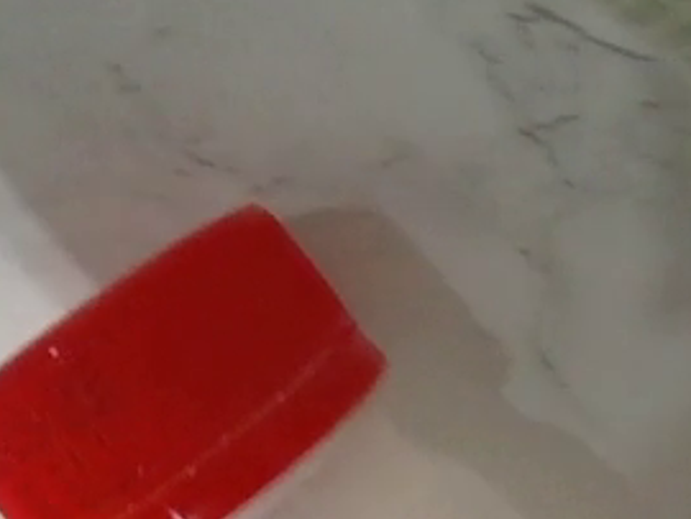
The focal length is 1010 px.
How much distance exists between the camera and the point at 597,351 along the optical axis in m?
0.097

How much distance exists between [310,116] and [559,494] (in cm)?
4.5

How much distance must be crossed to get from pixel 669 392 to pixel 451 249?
2.7 cm

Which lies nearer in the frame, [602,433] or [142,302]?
[142,302]

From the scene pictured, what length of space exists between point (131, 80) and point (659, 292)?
52 mm

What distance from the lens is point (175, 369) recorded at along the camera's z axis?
7.3cm

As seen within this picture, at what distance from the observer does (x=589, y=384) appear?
0.097 meters

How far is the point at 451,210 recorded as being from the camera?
93mm

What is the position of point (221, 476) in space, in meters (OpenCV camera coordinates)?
(-0.009, 0.016, 0.073)

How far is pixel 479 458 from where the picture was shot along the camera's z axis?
0.324ft

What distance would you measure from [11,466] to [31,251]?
1.03 inches

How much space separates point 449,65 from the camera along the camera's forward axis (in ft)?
0.297

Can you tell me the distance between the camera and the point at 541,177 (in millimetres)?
93

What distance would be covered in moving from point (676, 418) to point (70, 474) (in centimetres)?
5.9

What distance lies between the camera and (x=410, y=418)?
9.8 cm

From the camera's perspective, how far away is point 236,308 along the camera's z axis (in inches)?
2.95

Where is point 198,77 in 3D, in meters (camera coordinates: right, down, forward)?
(-0.012, -0.015, 0.091)

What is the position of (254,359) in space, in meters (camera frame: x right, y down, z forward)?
(-0.006, 0.007, 0.074)

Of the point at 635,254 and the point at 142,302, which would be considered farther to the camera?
the point at 635,254
